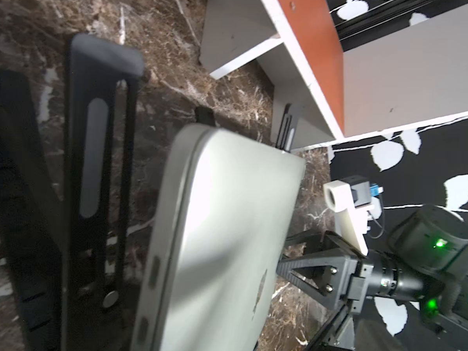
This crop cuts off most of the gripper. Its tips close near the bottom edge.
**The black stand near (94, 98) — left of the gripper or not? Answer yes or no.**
Yes.

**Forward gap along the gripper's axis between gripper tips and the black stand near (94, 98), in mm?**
40

